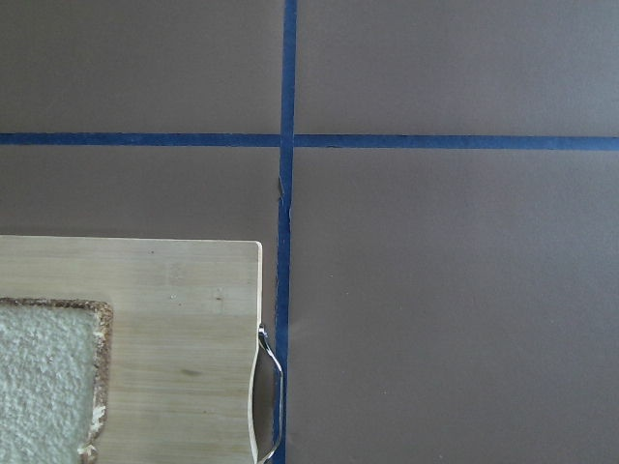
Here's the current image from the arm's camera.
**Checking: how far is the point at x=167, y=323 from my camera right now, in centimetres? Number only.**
33.7

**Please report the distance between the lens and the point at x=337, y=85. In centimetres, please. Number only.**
35.1

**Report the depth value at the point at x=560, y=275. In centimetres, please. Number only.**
33.9

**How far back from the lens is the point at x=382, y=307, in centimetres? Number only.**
34.4

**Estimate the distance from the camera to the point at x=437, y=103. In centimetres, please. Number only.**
34.7

